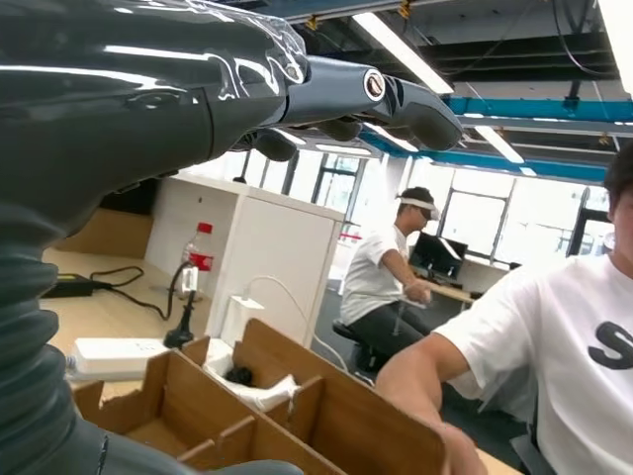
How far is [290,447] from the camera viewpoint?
0.20 meters

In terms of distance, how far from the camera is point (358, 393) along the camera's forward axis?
0.23m

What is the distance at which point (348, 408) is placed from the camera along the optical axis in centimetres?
23.4

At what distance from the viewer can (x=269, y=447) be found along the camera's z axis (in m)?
0.21

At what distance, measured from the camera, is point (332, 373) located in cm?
24.4

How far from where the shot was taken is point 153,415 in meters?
0.28

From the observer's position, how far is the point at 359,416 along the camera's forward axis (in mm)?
229
